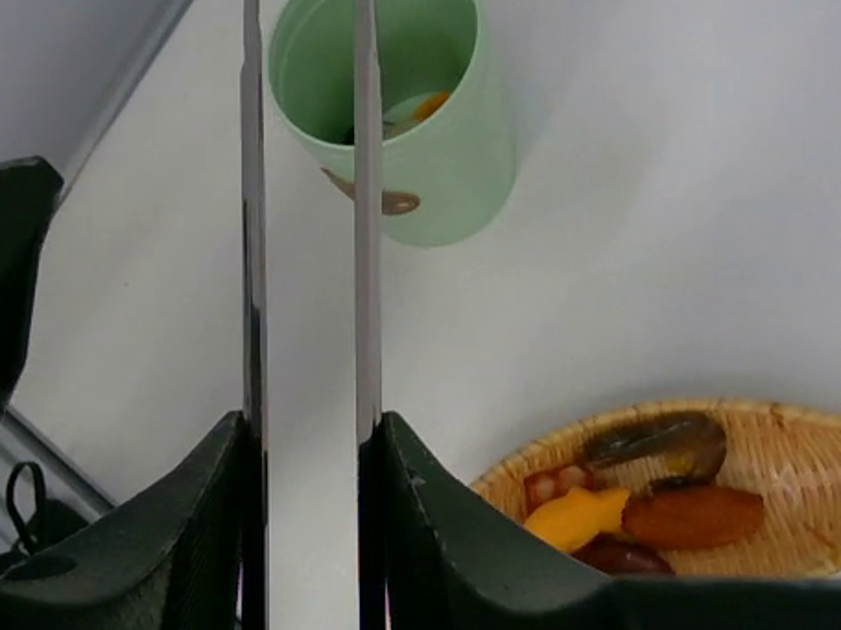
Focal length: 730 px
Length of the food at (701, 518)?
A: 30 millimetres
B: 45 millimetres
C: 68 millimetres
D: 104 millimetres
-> C
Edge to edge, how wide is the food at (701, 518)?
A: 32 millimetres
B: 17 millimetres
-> A
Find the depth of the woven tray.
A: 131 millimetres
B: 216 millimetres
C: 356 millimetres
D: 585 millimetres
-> C
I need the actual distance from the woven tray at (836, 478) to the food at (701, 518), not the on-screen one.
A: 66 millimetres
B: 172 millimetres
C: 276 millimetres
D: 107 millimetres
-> A
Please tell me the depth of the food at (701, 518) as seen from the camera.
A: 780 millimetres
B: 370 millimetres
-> B
